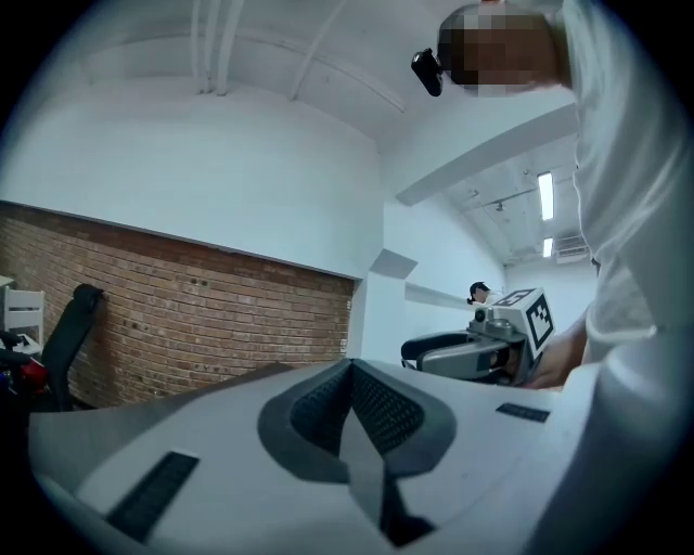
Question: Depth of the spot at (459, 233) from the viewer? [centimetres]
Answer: Looks like 229.0 centimetres.

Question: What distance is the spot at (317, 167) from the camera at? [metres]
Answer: Its depth is about 1.150 metres.

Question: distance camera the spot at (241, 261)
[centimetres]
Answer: Depth: 95.0 centimetres.

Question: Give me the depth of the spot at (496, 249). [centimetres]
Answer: About 331.5 centimetres.

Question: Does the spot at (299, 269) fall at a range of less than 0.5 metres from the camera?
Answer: no

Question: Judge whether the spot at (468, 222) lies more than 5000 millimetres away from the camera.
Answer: no

